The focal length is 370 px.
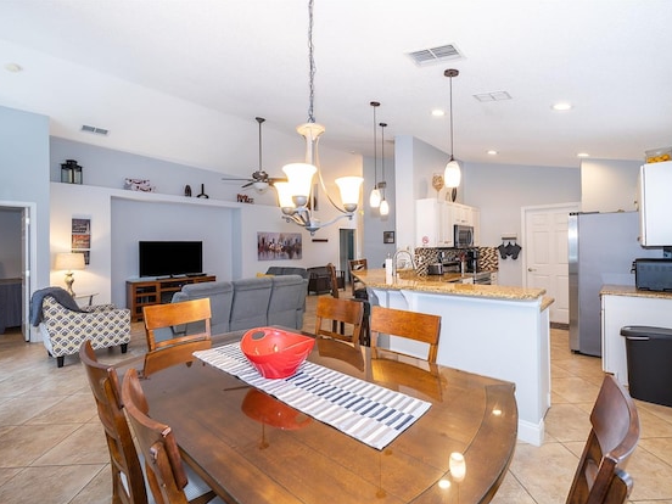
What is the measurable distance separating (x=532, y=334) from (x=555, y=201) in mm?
4347

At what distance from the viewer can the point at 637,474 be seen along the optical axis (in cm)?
217

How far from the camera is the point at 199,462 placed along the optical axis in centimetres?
97

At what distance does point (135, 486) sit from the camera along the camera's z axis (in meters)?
1.24

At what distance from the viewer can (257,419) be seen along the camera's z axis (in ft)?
3.92

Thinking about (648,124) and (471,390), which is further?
(648,124)

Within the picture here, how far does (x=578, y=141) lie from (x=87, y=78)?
19.3 feet

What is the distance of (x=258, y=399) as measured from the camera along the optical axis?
4.41ft

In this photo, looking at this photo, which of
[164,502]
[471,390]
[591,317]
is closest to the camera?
[164,502]

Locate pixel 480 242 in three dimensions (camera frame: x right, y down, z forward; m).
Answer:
(2.57, -0.16, 6.64)

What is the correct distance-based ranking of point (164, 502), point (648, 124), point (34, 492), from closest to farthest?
point (164, 502) < point (34, 492) < point (648, 124)

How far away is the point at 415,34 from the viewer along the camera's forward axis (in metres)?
2.47

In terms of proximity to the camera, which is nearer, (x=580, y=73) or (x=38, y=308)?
(x=580, y=73)

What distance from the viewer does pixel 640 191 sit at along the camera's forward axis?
346 cm

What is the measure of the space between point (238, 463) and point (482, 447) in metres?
0.68

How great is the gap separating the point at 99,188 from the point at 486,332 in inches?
251

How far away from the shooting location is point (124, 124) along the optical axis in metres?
5.55

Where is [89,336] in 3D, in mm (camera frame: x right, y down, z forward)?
(-2833, 972, 4119)

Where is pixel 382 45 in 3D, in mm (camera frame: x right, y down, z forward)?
(334, -1482, 2649)

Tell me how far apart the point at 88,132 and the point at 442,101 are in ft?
17.2

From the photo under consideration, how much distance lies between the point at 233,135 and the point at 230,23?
411cm

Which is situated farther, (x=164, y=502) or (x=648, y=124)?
(x=648, y=124)

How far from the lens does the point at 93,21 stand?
2.93 metres
